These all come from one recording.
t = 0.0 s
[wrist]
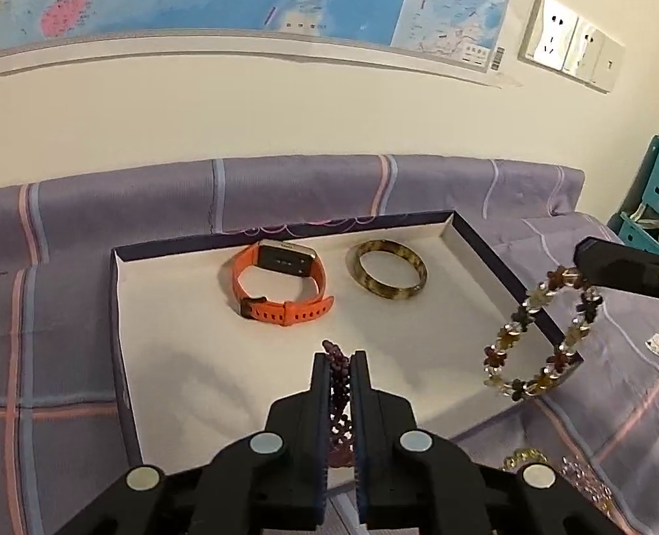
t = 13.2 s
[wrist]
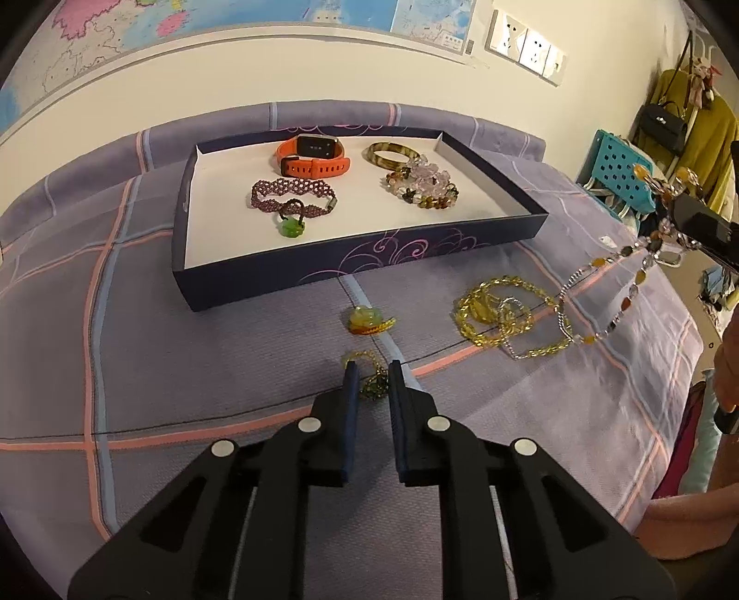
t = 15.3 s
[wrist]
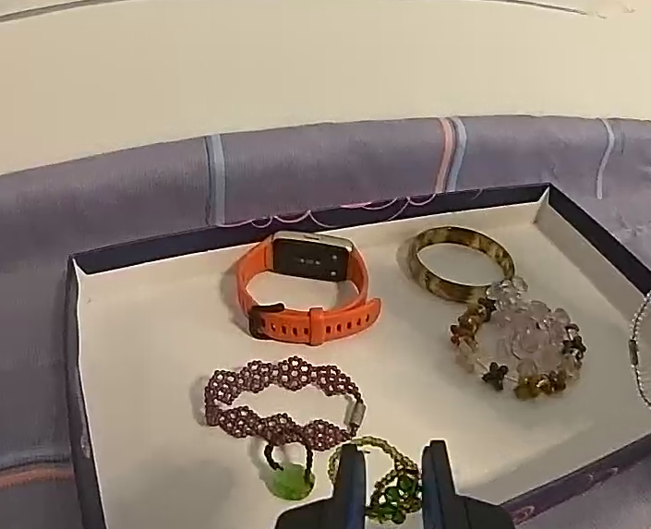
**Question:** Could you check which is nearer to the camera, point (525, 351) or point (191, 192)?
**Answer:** Point (525, 351)

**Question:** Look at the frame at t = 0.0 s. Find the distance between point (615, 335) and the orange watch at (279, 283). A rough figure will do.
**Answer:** About 13 inches

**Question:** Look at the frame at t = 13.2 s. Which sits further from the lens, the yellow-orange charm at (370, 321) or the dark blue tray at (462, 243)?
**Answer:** The dark blue tray

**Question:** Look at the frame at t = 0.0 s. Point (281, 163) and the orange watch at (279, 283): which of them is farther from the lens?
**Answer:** Point (281, 163)

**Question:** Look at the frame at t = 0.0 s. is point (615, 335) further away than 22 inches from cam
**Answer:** No

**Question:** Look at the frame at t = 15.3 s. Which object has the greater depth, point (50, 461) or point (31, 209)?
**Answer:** Point (31, 209)

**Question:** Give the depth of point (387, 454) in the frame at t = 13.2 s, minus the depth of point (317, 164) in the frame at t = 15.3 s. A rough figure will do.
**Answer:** -10 inches

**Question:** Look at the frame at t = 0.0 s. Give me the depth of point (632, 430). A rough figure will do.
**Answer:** About 9 inches

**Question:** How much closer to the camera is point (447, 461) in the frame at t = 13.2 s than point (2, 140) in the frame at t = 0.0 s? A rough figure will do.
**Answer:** 6 inches

